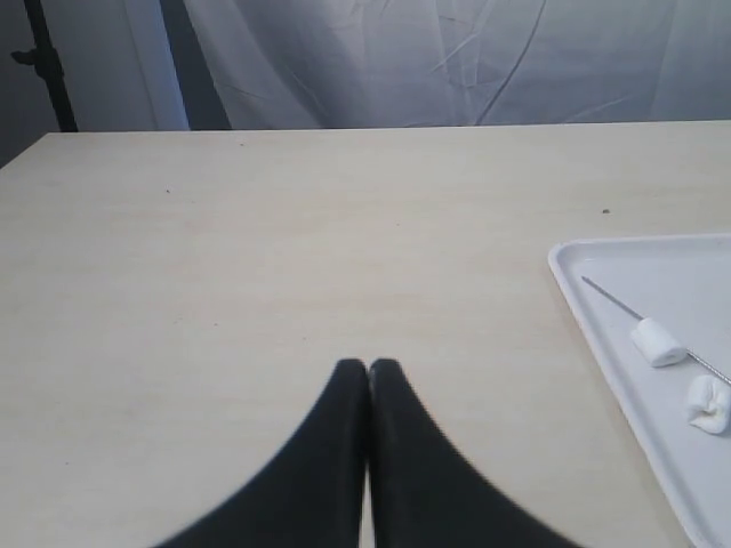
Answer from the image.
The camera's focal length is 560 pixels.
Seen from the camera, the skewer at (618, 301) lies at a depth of 39.0 cm.
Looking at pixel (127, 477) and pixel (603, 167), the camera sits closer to pixel (127, 477).
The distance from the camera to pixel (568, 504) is 27.6 cm.
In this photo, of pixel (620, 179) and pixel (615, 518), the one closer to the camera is pixel (615, 518).
